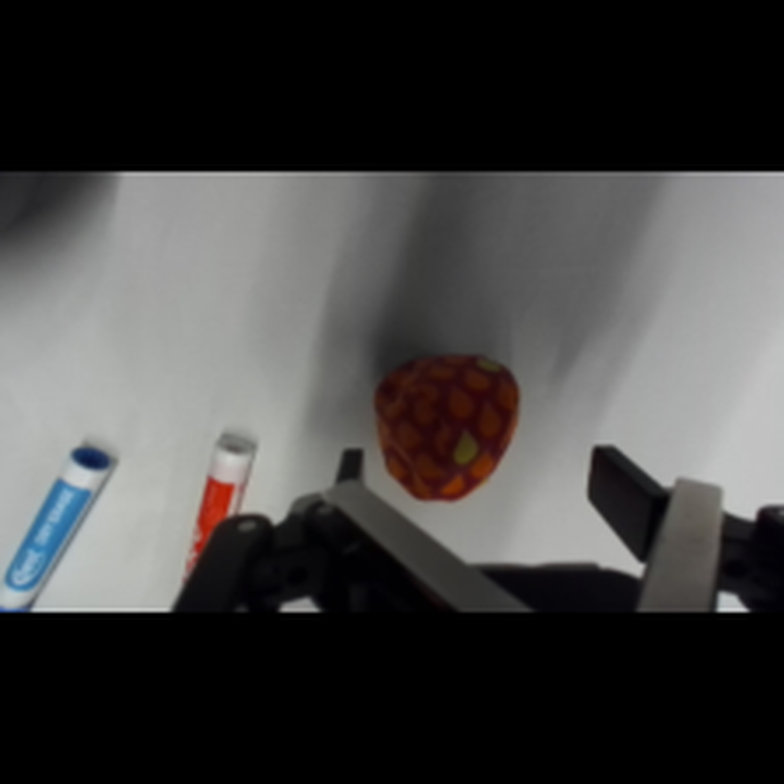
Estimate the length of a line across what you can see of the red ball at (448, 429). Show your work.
Physical size ≈ 5.6 cm
Endpoints: (448, 355), (448, 498)
Size in pixels = 498 - 355 = 143 px
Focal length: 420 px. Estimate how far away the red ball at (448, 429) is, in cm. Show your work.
Depth = focal length * physical size / size in pixels = 420 * 5.6 / 143 = 16.4 cm
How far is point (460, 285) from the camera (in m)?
0.196
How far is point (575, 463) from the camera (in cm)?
22.5
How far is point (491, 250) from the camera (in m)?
0.193
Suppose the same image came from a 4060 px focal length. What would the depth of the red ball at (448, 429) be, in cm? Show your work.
Depth = focal length * physical size / size in pixels = 4060 * 5.6 / 143 = 159.0 cm
